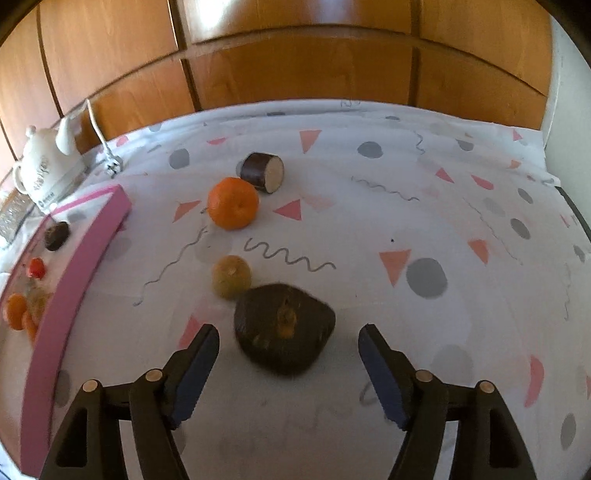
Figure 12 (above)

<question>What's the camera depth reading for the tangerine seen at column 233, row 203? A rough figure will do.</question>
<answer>17 centimetres</answer>
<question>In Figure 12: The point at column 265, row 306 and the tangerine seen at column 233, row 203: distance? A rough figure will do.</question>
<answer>9 centimetres</answer>
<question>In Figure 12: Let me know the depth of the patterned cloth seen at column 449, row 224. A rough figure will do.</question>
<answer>18 centimetres</answer>
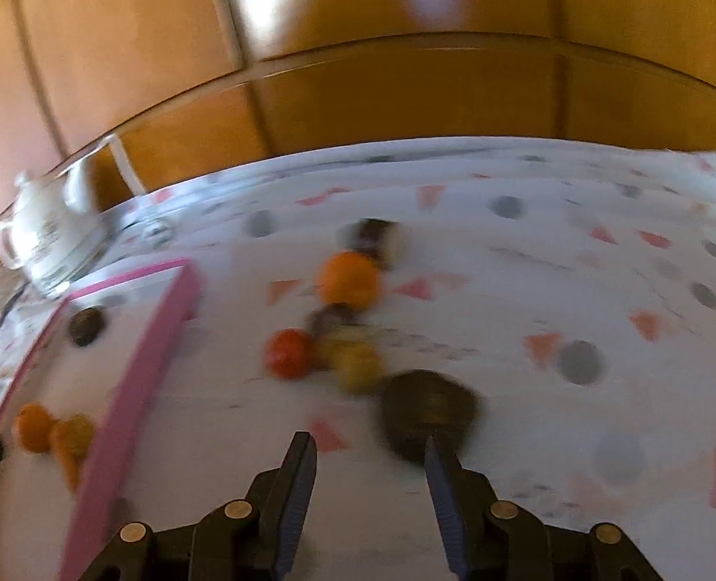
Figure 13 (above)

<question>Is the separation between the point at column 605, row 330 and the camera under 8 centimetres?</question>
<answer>no</answer>
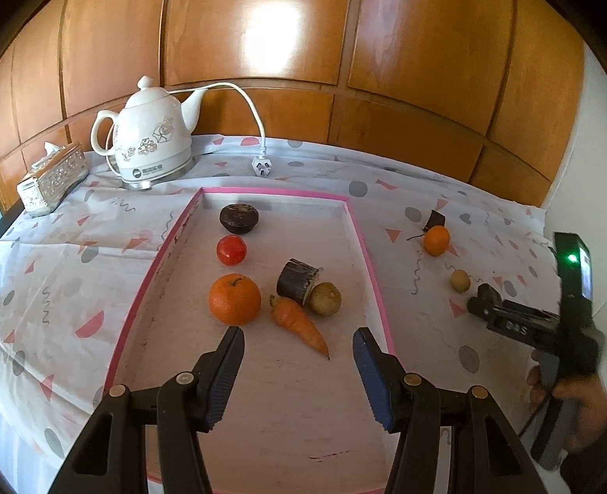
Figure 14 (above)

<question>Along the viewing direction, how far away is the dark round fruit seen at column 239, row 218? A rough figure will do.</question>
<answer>25 centimetres</answer>
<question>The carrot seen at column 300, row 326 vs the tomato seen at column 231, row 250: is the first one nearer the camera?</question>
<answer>yes</answer>
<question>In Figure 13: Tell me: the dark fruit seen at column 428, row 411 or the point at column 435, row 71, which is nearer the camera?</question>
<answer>the dark fruit seen at column 428, row 411</answer>
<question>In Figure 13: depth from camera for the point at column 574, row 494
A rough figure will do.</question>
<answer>12 centimetres</answer>
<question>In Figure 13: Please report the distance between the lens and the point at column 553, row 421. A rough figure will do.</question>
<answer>15 centimetres</answer>
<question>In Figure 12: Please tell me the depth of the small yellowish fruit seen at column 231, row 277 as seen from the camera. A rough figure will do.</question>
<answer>13 centimetres</answer>
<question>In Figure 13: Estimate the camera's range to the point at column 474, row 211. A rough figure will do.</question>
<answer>31 centimetres</answer>
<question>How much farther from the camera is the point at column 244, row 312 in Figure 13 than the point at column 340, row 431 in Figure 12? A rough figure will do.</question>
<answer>17 centimetres</answer>
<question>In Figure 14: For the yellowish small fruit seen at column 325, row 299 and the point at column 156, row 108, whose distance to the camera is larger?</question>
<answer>the point at column 156, row 108</answer>
